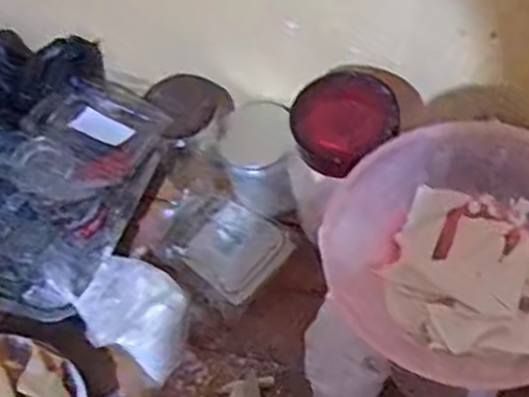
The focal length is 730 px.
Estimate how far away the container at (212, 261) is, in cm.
80.5
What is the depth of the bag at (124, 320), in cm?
74.5
